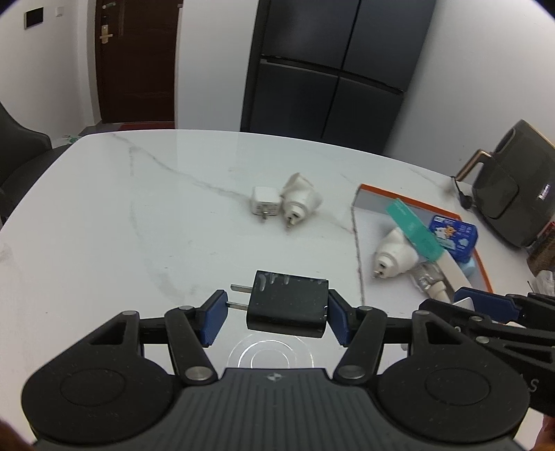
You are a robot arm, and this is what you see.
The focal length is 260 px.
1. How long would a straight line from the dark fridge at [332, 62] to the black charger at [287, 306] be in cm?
128.8
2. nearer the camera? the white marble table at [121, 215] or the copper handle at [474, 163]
white marble table
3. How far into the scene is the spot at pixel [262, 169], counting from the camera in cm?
46.7
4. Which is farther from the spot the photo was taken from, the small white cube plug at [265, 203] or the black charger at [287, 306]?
small white cube plug
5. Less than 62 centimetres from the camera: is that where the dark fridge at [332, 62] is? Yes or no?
No
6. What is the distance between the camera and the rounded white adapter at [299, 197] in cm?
36.2
